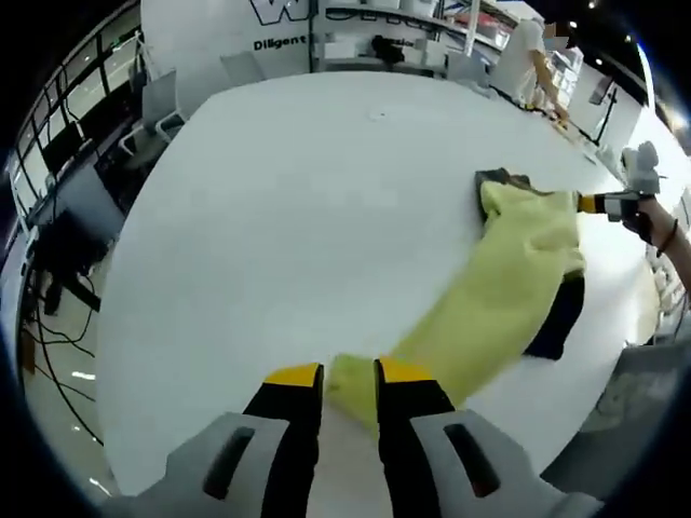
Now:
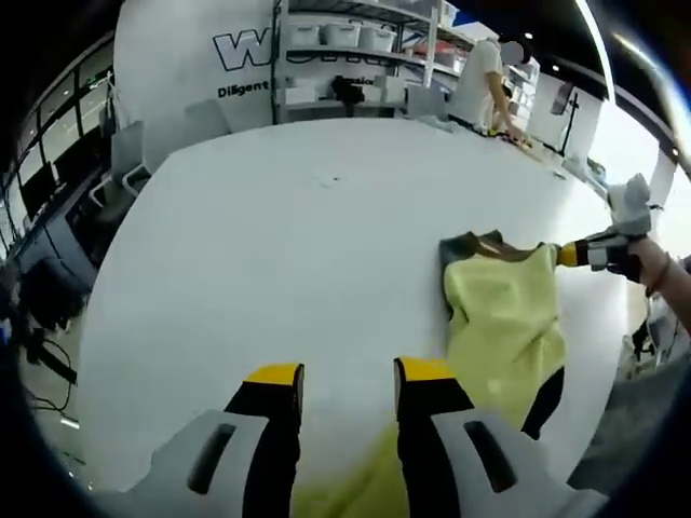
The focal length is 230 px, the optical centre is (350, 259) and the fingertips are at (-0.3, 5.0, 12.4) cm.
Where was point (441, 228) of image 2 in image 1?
[477, 164]
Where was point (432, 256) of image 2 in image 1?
[469, 182]
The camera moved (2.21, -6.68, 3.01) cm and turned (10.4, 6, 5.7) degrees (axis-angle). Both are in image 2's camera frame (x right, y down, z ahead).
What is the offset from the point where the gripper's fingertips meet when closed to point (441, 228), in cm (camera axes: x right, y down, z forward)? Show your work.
Match in image 1: (477, 164)
Lens distortion: too large to triangulate
Depth ~ 32.3 cm
Right of the camera ~ 13.6 cm
Down from the camera ~ -4.6 cm
From the fingertips = (right, down, depth) - fingertips = (13.6, -4.6, 32.3) - (-0.3, 5.0, 12.4) = (13.9, -9.6, 19.9) cm
Between the fingers? no
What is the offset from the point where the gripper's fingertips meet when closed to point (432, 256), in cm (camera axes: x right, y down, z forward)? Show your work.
Match in image 1: (469, 182)
Lens distortion: too large to triangulate
Depth ~ 27.8 cm
Right of the camera ~ 10.4 cm
Down from the camera ~ -0.3 cm
From the fingertips = (right, down, depth) - fingertips = (10.4, -0.3, 27.8) - (-0.3, 5.0, 12.4) = (10.7, -5.3, 15.4) cm
Between the fingers? no
